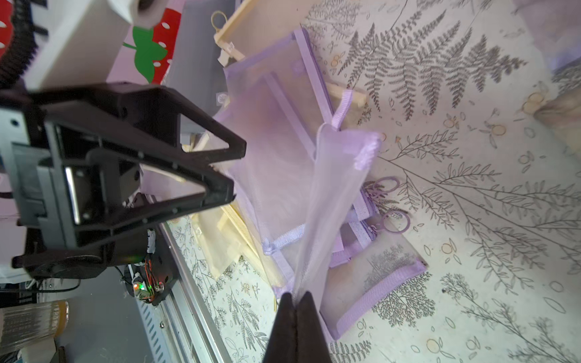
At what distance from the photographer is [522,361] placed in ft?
0.496

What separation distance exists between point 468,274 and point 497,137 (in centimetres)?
10.4

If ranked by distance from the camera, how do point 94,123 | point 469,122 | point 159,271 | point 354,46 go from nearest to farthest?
1. point 94,123
2. point 469,122
3. point 354,46
4. point 159,271

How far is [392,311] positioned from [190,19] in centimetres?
48.2

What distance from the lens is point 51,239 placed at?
10.7 centimetres

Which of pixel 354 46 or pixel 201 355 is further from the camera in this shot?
pixel 201 355

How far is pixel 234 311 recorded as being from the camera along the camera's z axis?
0.290 meters

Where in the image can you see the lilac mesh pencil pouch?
(336,190)

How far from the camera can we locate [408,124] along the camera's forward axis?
21.2cm

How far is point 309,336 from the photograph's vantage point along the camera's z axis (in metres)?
0.070

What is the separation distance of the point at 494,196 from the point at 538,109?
0.224 ft

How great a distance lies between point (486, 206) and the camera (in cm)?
17.3

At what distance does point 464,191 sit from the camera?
7.16 inches

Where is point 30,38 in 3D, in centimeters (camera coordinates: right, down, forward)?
(-10.8, -5.5, 9.5)

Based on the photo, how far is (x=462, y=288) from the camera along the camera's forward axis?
174mm

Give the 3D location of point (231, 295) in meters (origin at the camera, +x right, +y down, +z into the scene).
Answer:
(-0.076, 0.139, 0.297)

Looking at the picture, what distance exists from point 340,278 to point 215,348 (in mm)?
200

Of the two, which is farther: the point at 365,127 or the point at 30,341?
the point at 30,341
